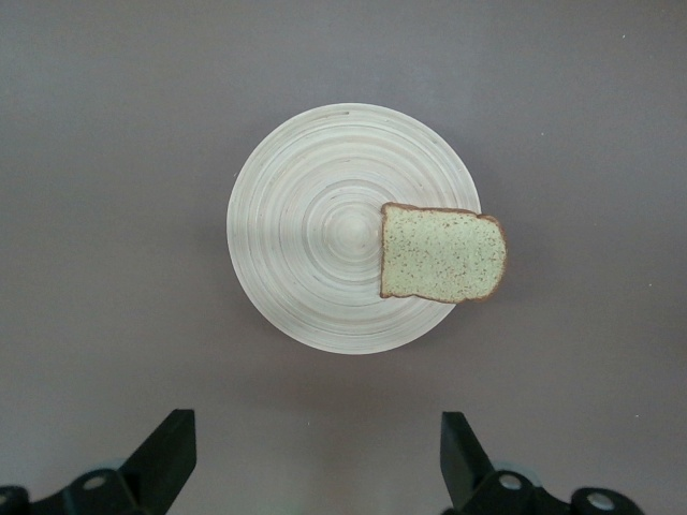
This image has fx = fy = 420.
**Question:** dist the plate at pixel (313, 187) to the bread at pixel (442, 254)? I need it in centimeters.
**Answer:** roughly 17.1 cm

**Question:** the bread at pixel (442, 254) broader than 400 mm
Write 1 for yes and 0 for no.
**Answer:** 0

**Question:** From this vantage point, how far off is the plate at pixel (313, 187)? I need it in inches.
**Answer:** roughly 19.6 in

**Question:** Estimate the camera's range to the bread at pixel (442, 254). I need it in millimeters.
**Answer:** roughly 478 mm

